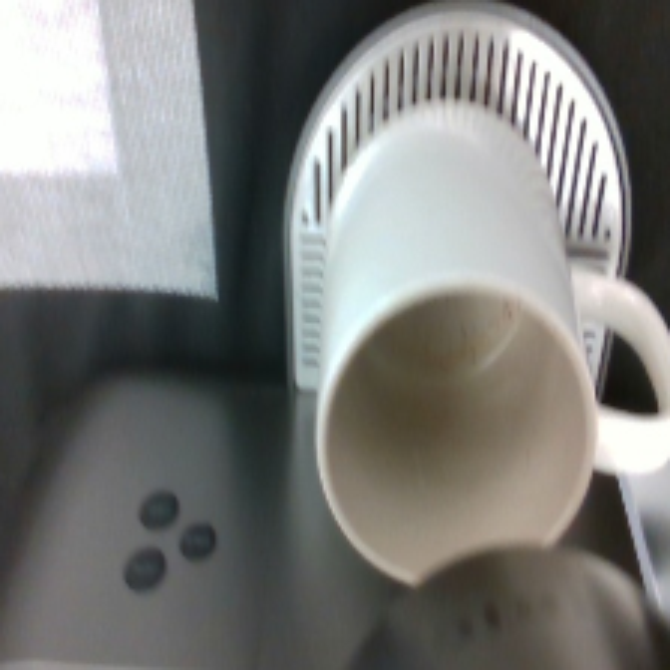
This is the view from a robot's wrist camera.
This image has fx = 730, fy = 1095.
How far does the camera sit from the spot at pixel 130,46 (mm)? 321
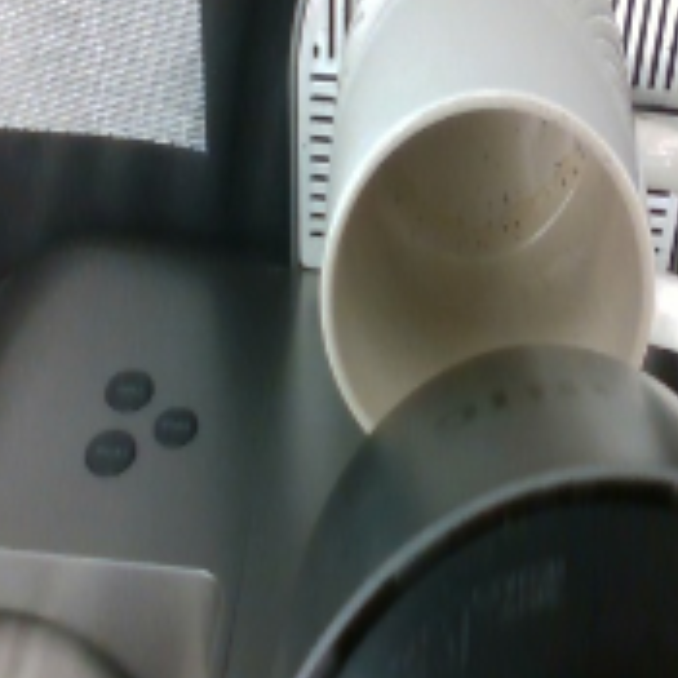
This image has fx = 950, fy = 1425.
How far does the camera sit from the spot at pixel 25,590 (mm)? 303
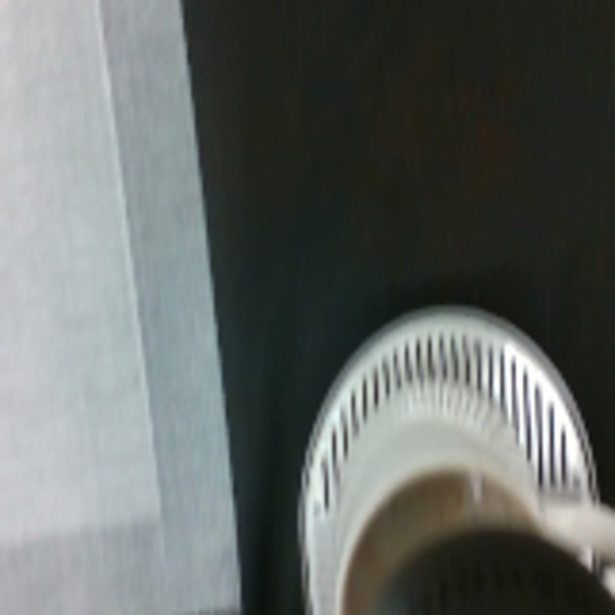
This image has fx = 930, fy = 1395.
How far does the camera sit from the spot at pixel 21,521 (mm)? 519
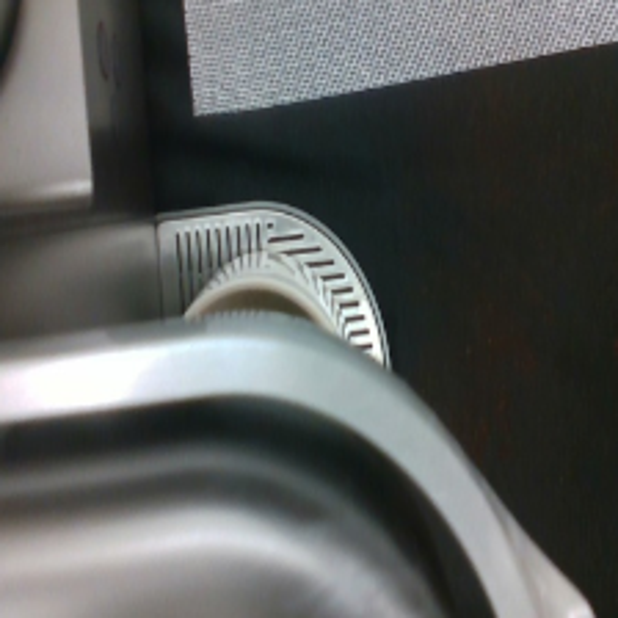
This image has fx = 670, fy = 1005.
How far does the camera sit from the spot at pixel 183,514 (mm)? 110
